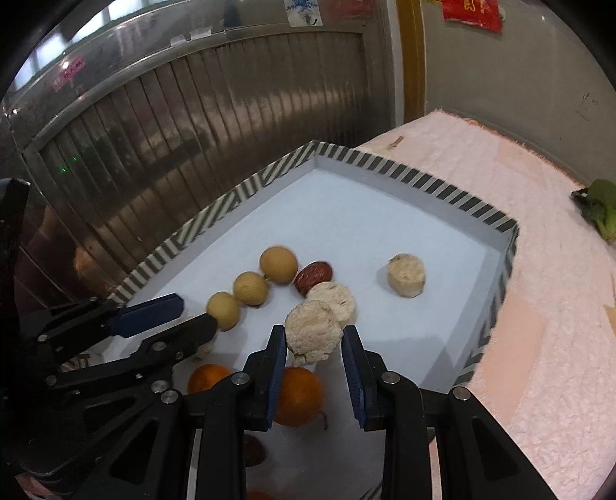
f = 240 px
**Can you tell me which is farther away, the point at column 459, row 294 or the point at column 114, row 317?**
the point at column 459, row 294

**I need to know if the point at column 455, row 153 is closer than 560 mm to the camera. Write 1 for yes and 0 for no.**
1

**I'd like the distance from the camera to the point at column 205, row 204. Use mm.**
336 mm

